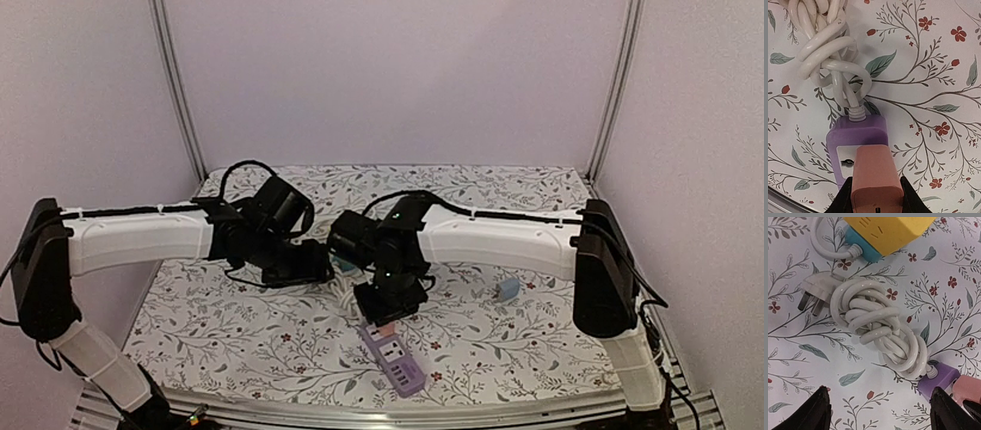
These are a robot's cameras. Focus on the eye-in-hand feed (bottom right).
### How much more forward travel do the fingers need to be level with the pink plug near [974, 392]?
1.5 inches

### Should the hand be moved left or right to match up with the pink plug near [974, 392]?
right

